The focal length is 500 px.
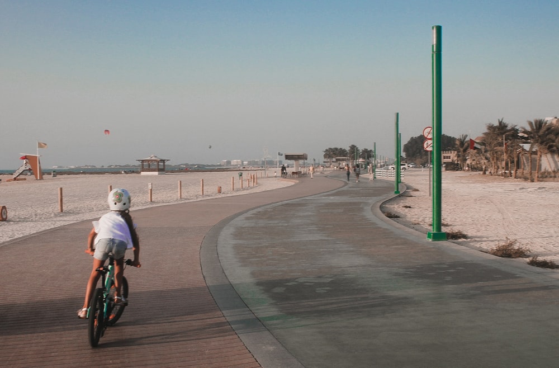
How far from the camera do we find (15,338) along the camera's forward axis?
4723 millimetres

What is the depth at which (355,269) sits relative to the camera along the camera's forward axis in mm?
7664

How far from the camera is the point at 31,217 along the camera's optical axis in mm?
18062

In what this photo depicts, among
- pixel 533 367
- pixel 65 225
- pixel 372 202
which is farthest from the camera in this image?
pixel 372 202

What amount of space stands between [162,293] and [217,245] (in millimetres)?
3782

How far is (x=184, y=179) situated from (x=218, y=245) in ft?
179

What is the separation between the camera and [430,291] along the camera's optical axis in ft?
20.4

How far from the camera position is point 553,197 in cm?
2561

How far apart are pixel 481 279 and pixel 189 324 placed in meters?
4.08

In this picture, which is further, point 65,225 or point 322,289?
point 65,225

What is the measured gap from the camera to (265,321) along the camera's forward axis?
17.0 ft

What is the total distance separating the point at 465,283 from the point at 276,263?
9.93ft

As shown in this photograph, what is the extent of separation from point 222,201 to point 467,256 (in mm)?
15079

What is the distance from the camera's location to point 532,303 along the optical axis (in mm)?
5609

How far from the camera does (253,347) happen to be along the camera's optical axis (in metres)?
4.40

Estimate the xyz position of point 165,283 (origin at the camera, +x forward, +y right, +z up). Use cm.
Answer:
(691, -157, -137)

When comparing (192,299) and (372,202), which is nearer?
(192,299)

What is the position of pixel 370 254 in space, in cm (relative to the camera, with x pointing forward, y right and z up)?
(891, 162, -125)

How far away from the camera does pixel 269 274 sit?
7484 mm

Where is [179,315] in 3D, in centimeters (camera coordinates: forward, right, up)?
(541, -107, -141)

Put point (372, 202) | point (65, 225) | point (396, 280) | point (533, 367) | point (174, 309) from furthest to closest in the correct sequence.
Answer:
point (372, 202) > point (65, 225) > point (396, 280) > point (174, 309) > point (533, 367)

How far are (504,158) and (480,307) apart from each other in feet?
187

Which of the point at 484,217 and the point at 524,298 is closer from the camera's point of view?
the point at 524,298
